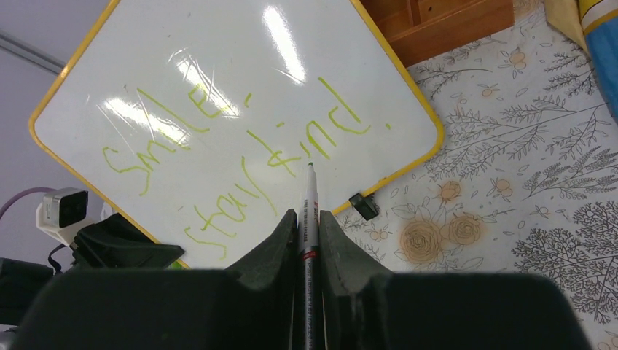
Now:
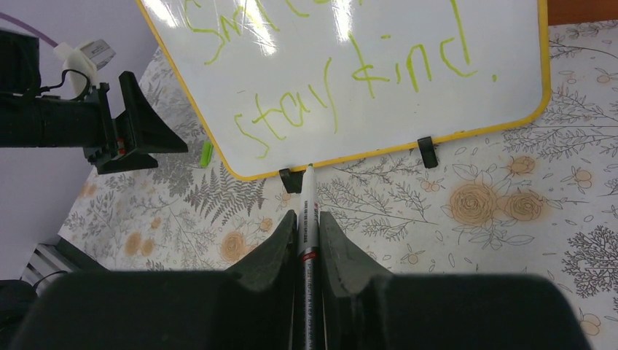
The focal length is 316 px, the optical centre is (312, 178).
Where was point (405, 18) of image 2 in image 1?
[290, 105]
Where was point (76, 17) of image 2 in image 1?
[34, 174]
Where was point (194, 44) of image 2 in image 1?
[125, 181]
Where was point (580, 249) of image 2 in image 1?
[525, 256]
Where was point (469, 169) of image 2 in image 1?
[407, 208]
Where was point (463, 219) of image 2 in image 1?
[417, 259]
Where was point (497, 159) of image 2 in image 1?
[427, 191]
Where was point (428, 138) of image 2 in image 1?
[358, 195]
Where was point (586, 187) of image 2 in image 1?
[509, 195]
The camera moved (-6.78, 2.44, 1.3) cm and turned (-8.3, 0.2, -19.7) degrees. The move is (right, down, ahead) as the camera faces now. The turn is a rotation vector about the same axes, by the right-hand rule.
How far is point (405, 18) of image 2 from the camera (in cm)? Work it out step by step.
Same point in image 1: (290, 105)
Lens distortion: small
With the camera's turn undone = (290, 105) rotated by (8.3, -0.2, 19.7) degrees = (323, 52)
Parallax in x = 323 − 405 = -82 px
Pixels from centre = 323 − 312 = 11 px
Depth = (focal length × move right − pixels from centre × move ahead) / parallax = (316 × (-6.78) − 11 × 1.3) / (-82) = (-2142.48 − 14.3) / (-82) = -2156.78 / (-82) = 26.3 cm
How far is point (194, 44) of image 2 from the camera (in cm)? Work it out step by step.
Same point in image 1: (125, 181)
Lens distortion: small
With the camera's turn undone = (125, 181) rotated by (8.3, -0.2, 19.7) degrees = (137, 70)
Parallax in x = 137 − 194 = -57 px
Pixels from centre = 137 − 312 = -175 px
Depth = (focal length × move right − pixels from centre × move ahead) / parallax = (316 × (-6.78) − (-175) × 1.3) / (-57) = (-2142.48 − (-227.5)) / (-57) = -1914.98 / (-57) = 33.6 cm
